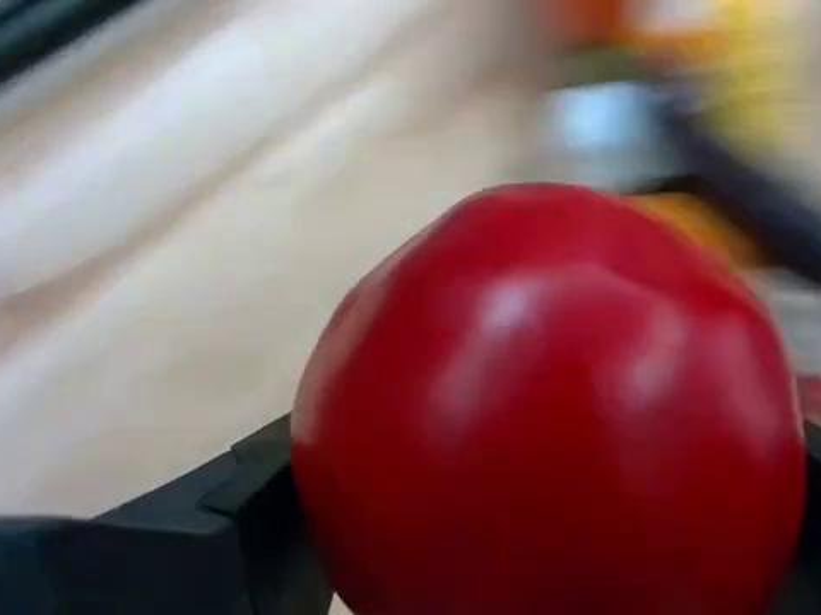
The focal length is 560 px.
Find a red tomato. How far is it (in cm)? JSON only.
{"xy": [553, 402], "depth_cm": 5.9}
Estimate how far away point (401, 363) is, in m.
0.06
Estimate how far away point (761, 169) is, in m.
0.26
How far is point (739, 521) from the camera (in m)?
0.06
